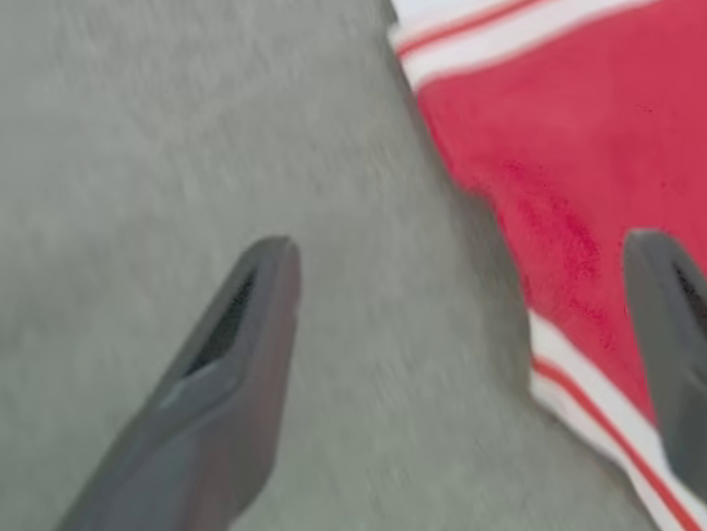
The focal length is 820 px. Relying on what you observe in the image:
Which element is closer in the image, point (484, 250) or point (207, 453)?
point (207, 453)

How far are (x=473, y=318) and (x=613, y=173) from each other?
5.6cm

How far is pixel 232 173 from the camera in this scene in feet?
0.67

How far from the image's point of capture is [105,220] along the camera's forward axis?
200 mm

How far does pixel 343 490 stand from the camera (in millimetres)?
191

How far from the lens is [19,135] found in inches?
8.01

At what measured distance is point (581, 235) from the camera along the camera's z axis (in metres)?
0.21

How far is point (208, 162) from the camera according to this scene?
0.20 metres

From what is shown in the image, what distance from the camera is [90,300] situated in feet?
0.64

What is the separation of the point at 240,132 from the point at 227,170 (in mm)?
11

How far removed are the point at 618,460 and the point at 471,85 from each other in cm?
10.1

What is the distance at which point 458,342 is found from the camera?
20.0 centimetres

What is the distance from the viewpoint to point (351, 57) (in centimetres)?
21.5

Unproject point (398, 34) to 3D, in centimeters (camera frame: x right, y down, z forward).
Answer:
(1.1, -6.3, 21.5)

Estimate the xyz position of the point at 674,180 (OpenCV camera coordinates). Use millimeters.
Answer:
(87, -23, 215)

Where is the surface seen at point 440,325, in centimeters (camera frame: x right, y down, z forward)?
(2.1, 1.4, 20.0)

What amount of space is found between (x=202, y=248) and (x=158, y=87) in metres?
0.04

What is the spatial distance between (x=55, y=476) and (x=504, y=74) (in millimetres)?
142

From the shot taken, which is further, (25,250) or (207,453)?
(25,250)

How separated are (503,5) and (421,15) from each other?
0.95 inches
